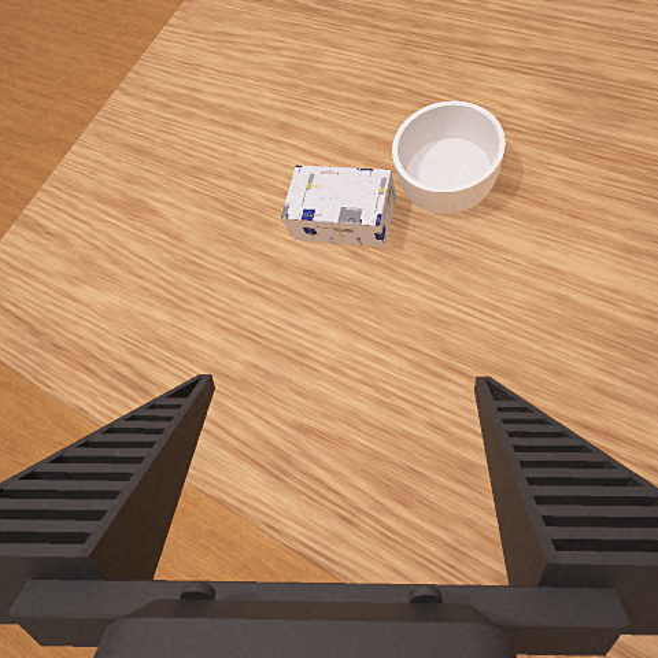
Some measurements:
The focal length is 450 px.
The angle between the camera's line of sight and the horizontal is 66°.
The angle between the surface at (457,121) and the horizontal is 85°.
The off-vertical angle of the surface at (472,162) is 90°.
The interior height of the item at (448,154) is 1.3 inches.
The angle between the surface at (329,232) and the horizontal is 90°.
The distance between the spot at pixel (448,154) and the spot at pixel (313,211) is 5.2 inches.
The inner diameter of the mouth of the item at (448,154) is 3.1 inches.
